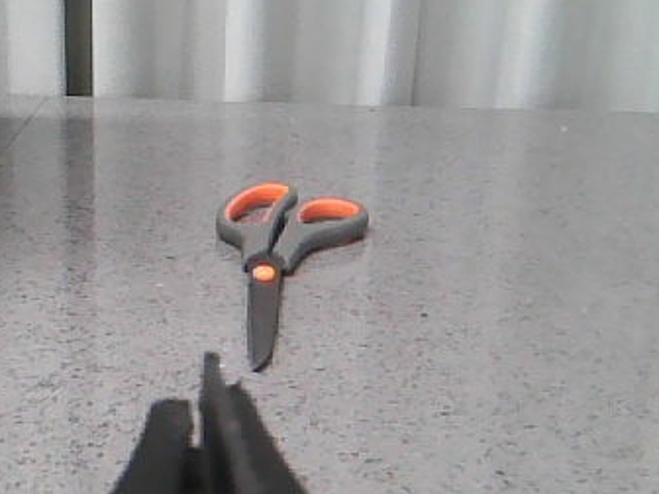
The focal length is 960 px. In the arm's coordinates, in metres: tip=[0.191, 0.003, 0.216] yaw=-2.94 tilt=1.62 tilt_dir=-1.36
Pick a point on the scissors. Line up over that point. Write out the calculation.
Scissors: pixel (275, 253)
Spot straight below the gripper: below the picture
Gap right in the picture ≈ 0.032 m
Gap up in the picture ≈ 0.333 m
Picture right, in the arm's axes = (cos(yaw), sin(yaw)) = (cos(-2.94), sin(-2.94)) = (-0.980, -0.200)
Picture up, in the arm's axes = (-sin(yaw), cos(yaw)) = (0.200, -0.980)
Move = gap right · picture right + gap up · picture up = 0.032 · (-0.980, -0.200) + 0.333 · (0.200, -0.980) = (0.035, -0.333) m
New position = tip + move = (0.191, 0.003) + (0.035, -0.333) = (0.226, -0.330) m
Distance to move = √(0.035² + (-0.333)²) = 0.335 m
Lined up before moving (within 0.02 m)? 0.335 ≥ 0.02, so no
